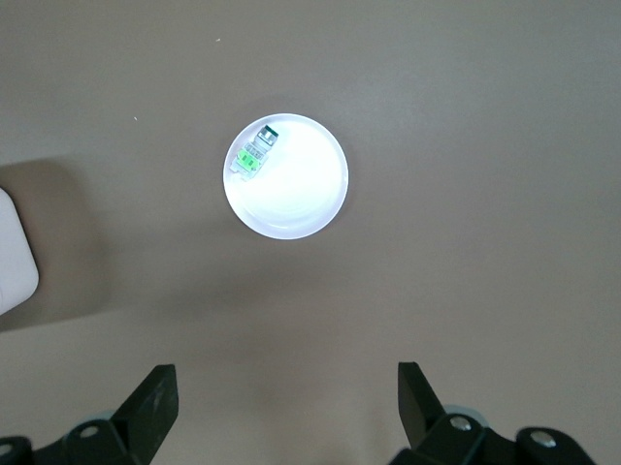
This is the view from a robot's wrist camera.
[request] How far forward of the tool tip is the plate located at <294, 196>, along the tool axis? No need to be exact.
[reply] 17 in
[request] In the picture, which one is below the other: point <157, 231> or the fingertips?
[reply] the fingertips
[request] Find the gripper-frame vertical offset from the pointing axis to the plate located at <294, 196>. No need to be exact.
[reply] up: 3 in
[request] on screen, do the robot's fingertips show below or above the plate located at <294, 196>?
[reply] below
